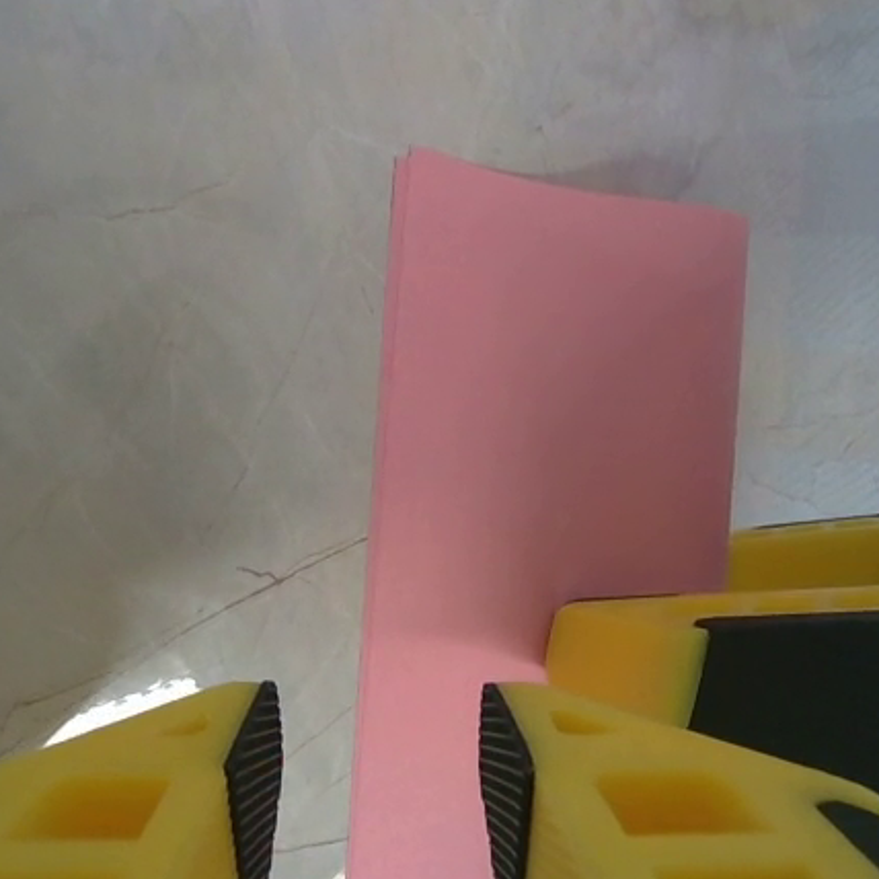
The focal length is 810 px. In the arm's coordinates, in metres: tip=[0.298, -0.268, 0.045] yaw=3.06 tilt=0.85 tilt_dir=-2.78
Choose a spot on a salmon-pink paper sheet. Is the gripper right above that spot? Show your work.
Salmon-pink paper sheet: pixel (559, 372)
Where the gripper would land: (235, 655)
Gap right in the picture ≈ 0.074 m
Gap up in the picture ≈ 0.036 m
Picture right, in the arm's axes = (cos(yaw), sin(yaw)) = (cos(3.06), sin(3.06)) = (-0.997, 0.082)
Picture up, in the arm's axes = (-sin(yaw), cos(yaw)) = (-0.082, -0.997)
Move = gap right · picture right + gap up · picture up = 0.074 · (-0.997, 0.082) + 0.036 · (-0.082, -0.997) = (-0.077, -0.030) m
Target = tip + move = (0.298, -0.268) + (-0.077, -0.030) = (0.221, -0.298) m
Length of the move = √((-0.077)² + (-0.030)²) = 0.083 m
Lined up (within 0.02 m)? 0.083 ≥ 0.02, so no
